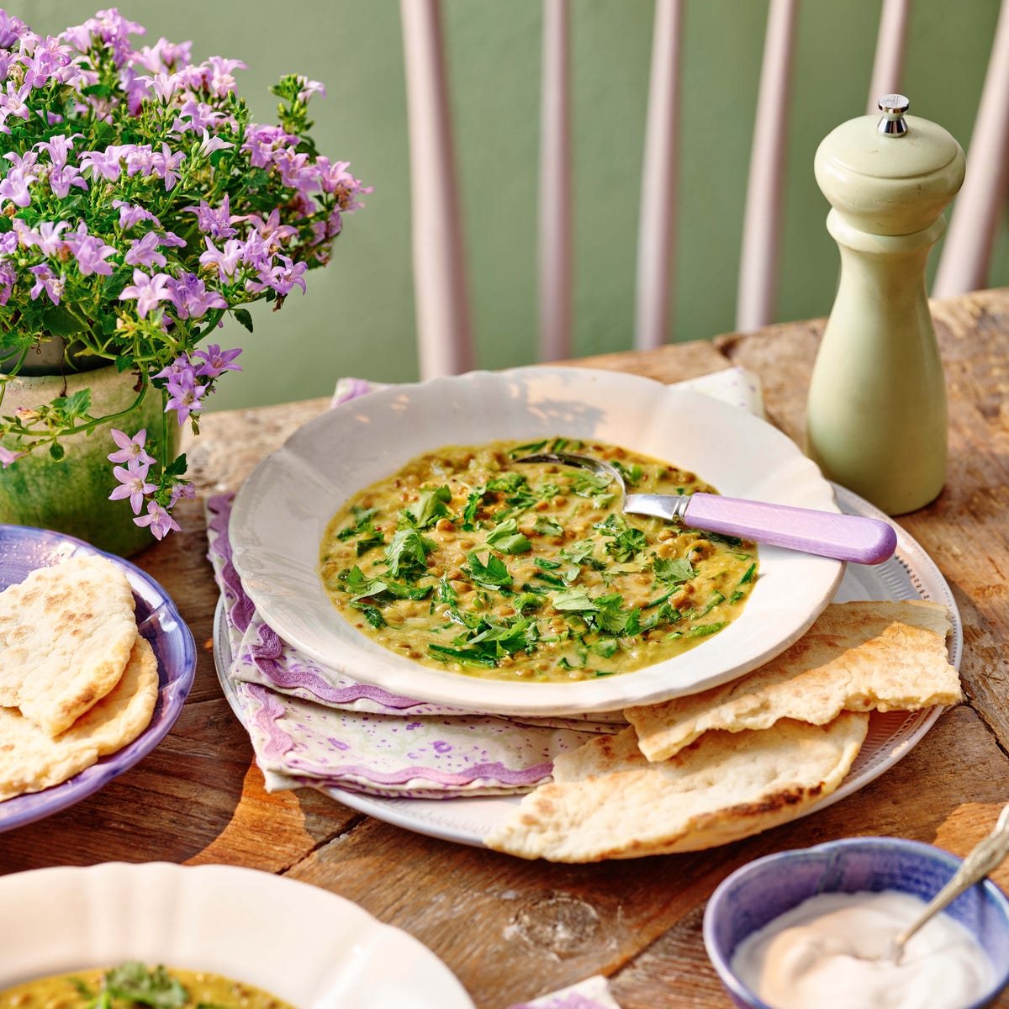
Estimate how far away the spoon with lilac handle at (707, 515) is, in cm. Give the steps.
Edges: (517, 462), (896, 546)
Real span ≈ 16.1 cm
Apparent span = √((896 − 517)² + (546 − 462)²) = 388 px
Focal length ≈ 2310 px
Distance = focal length × real span ÷ apparent span = 2310 × 16.1 ÷ 388 = 95.9 cm
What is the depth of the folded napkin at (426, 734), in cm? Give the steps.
Edges: (208, 543), (758, 407)
Real span ≈ 22.2 cm
Apparent span = √((758 − 208)² + (543 − 407)²) = 567 px
Distance = focal length × real span ÷ apparent span = 2310 × 22.2 ÷ 567 = 90.4 cm
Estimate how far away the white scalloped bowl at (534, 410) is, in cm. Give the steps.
Edges: (233, 563), (842, 563)
Real span ≈ 26.8 cm
Apparent span = 842 − 233 = 609 px
Distance = focal length × real span ÷ apparent span = 2310 × 26.8 ÷ 609 = 101.7 cm
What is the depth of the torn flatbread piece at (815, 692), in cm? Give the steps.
Edges: (625, 711), (947, 647)
Real span ≈ 12.6 cm
Apparent span = √((947 − 625)² + (711 − 647)²) = 328 px
Distance = focal length × real span ÷ apparent span = 2310 × 12.6 ÷ 328 = 88.7 cm
